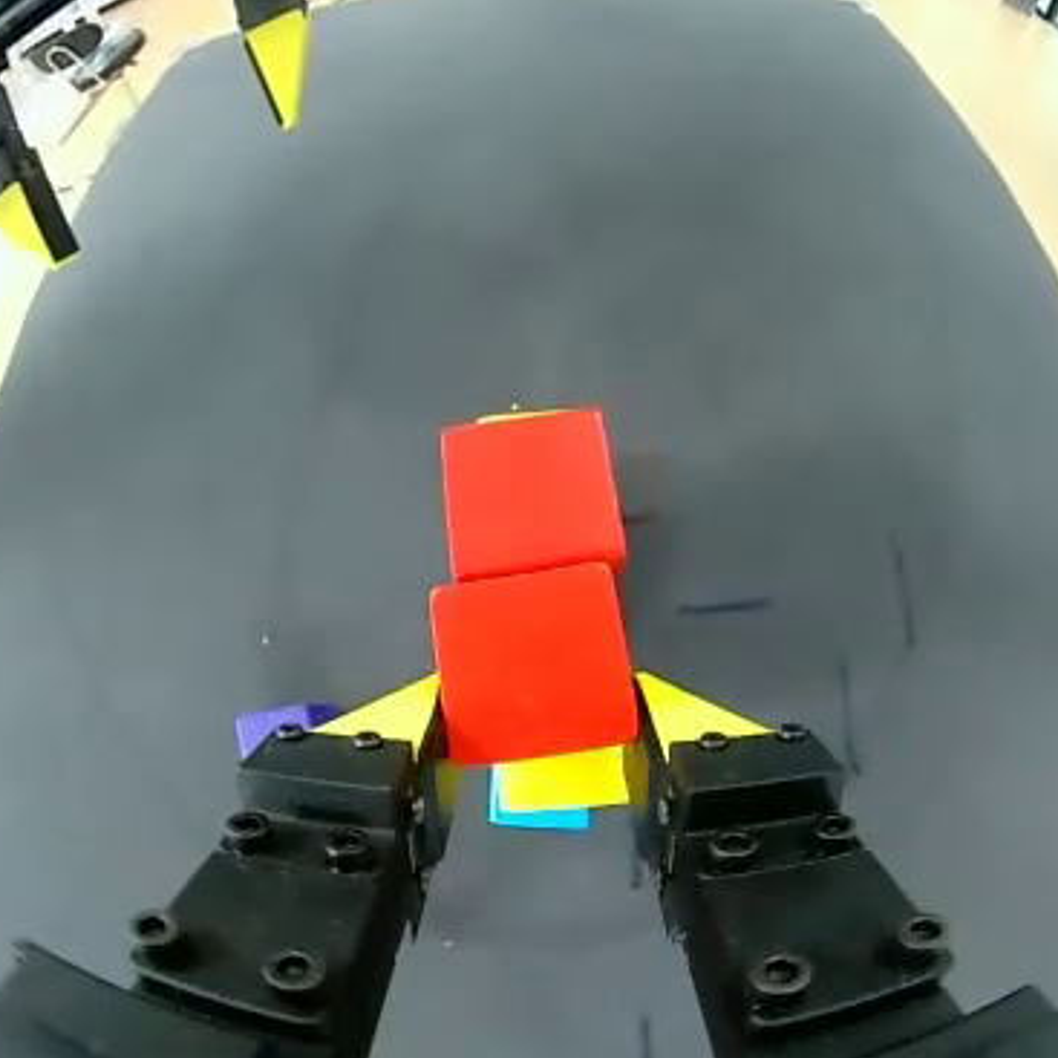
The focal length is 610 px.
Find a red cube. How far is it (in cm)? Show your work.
Location: (534, 670)
Endpoints: (441, 678), (626, 651)
Size in the image = √((626 − 441)² + (678 − 651)²) = 187 px
True size ≈ 2.8 cm
Depth = focal length × true size / size in the image = 610 × 2.8 / 187 = 9.1 cm
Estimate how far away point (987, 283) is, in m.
0.27
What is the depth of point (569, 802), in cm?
11.2
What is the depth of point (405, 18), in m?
0.39
